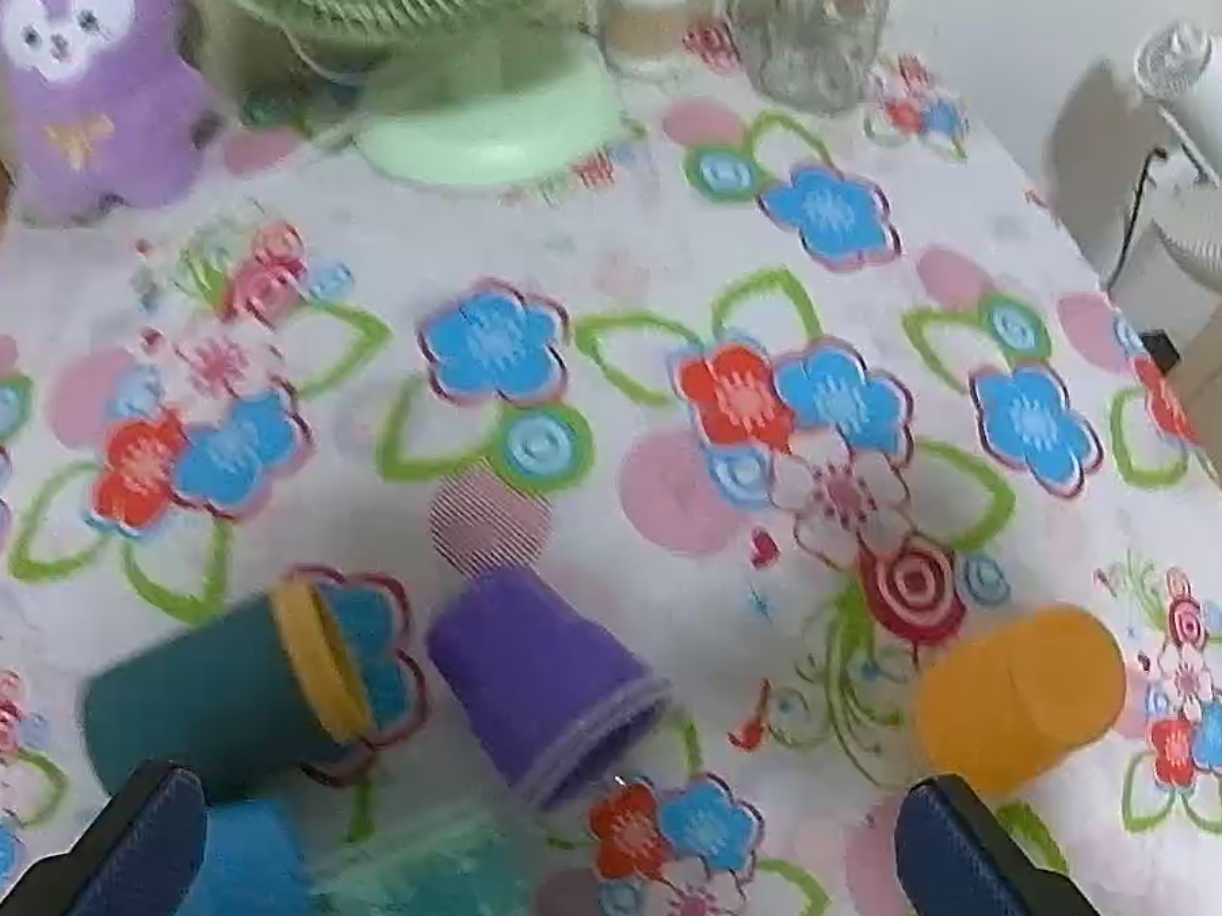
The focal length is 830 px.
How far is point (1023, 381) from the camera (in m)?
0.407
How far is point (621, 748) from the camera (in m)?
0.323
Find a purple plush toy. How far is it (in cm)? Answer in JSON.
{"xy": [111, 106], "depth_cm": 41.2}
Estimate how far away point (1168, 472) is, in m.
0.381
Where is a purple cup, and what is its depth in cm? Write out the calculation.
Position in the image: (554, 694)
Endpoints: (479, 742), (591, 621)
Span in the image = √((591 - 479)² + (742 - 621)²) = 165 px
Physical span ≈ 5.9 cm
Depth = focal length × physical span / span in the image = 830 × 5.9 / 165 = 29.7 cm
